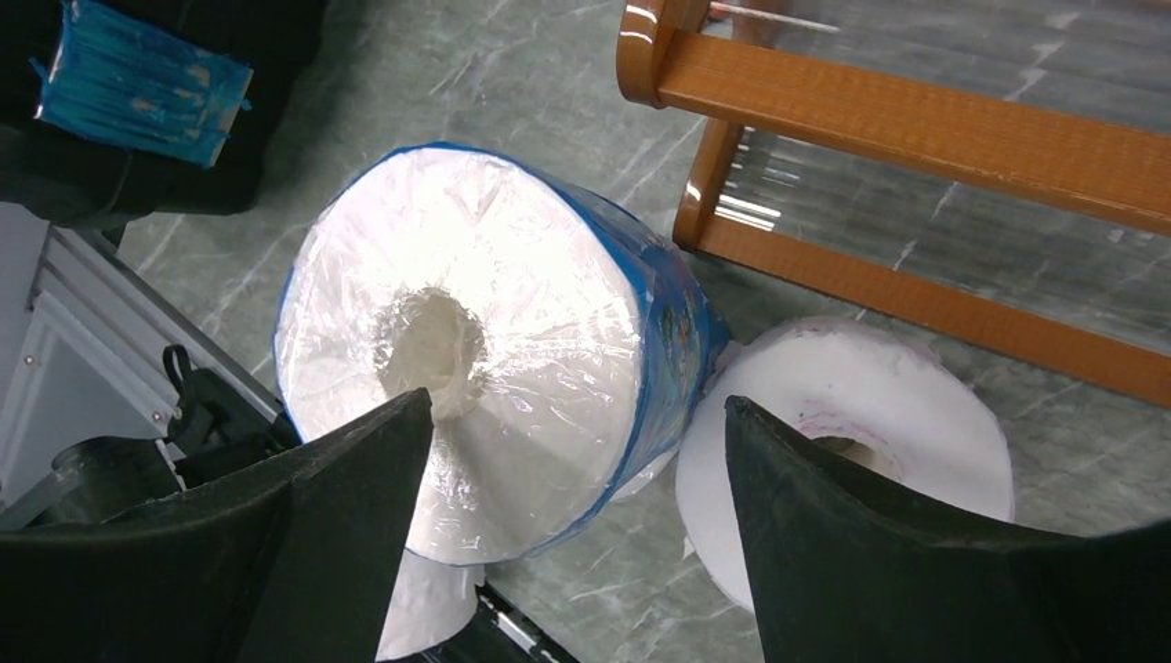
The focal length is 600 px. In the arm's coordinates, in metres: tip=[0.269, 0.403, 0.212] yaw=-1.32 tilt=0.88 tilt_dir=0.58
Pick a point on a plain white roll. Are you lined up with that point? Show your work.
Plain white roll: pixel (855, 387)
Spot straight below the gripper: (573, 403)
Offset right in the picture ≈ 0.068 m
Offset up in the picture ≈ -0.004 m
Picture right, in the arm's axes = (cos(yaw), sin(yaw)) = (cos(-1.32), sin(-1.32)) = (0.248, -0.969)
Picture up, in the arm's axes = (-sin(yaw), cos(yaw)) = (0.969, 0.248)
Move = offset right · picture right + offset up · picture up = 0.068 · (0.248, -0.969) + (-0.004) · (0.969, 0.248) = (0.013, -0.067) m
Target = tip + move = (0.269, 0.403) + (0.013, -0.067) = (0.282, 0.336) m
Distance to move = √(0.013² + (-0.067)²) = 0.068 m
Lined up (within 0.02 m)? 0.068 ≥ 0.02, so no
